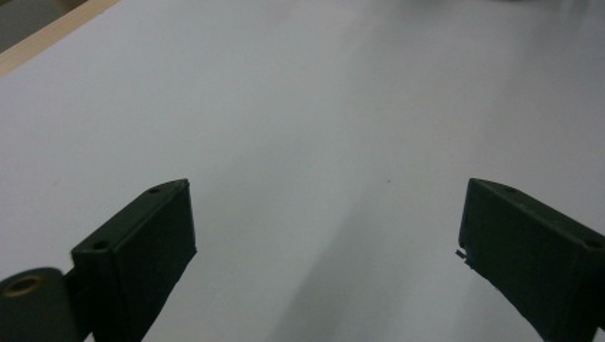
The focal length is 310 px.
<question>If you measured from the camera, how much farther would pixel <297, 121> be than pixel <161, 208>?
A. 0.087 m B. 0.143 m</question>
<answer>B</answer>
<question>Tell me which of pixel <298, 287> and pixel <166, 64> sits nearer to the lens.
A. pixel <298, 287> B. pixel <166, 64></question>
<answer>A</answer>
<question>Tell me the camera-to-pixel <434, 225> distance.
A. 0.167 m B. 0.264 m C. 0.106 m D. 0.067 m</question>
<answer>A</answer>
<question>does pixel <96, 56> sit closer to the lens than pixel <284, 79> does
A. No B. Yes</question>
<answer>A</answer>
